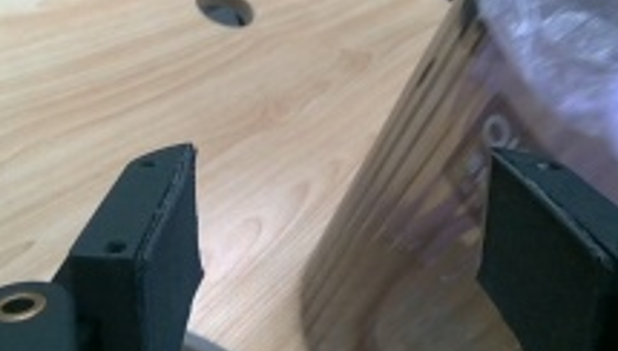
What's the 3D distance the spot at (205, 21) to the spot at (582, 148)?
367 mm or so.
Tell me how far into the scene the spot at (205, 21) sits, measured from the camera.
Around 488 mm.
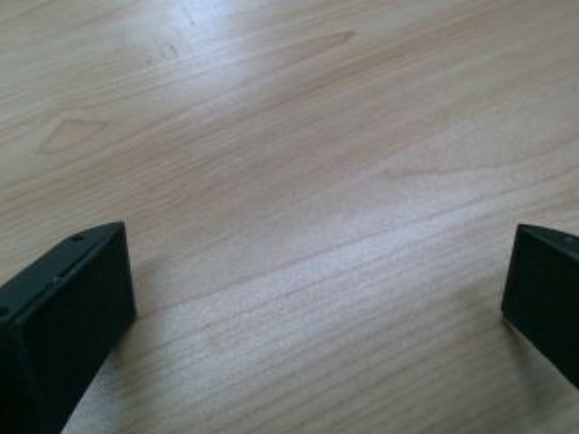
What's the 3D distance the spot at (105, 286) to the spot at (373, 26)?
130 mm or so.
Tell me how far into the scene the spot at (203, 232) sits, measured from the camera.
Around 106 mm.
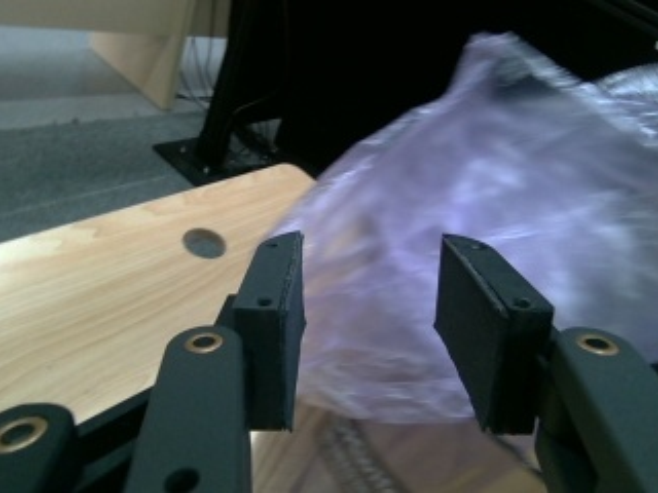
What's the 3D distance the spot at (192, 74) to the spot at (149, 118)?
314 mm or so.
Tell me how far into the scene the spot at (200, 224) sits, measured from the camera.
Around 529 mm.
